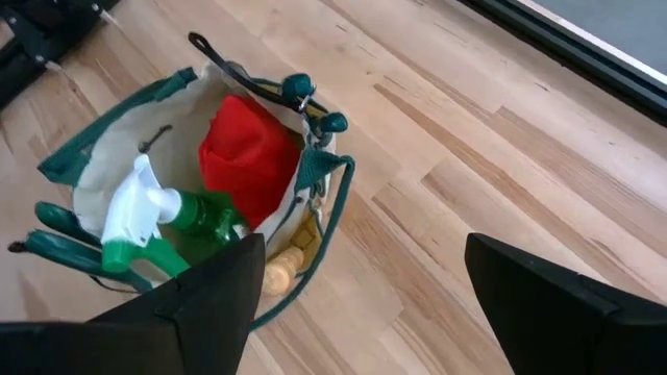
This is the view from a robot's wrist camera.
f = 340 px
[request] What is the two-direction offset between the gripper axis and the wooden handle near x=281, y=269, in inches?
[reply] 1.6 in to the left / 1.7 in down
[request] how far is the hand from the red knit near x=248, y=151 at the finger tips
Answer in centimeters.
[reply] approx. 12.8 cm
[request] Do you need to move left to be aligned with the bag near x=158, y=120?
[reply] yes
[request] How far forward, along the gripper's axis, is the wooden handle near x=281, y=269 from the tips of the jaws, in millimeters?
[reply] approx. 50 mm
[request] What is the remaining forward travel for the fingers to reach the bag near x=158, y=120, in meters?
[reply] approx. 0.179 m
